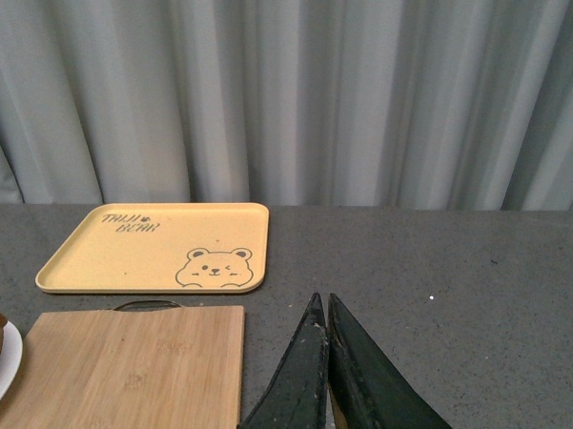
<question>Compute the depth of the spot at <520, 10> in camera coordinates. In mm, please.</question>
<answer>563 mm</answer>
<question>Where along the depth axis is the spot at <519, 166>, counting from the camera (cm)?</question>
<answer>69.6 cm</answer>
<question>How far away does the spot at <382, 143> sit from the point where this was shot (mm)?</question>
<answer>647 mm</answer>
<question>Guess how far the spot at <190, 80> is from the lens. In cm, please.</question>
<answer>60.7 cm</answer>
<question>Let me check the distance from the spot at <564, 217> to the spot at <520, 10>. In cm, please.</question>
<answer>35.5 cm</answer>
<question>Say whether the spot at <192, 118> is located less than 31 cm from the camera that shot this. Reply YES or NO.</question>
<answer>NO</answer>
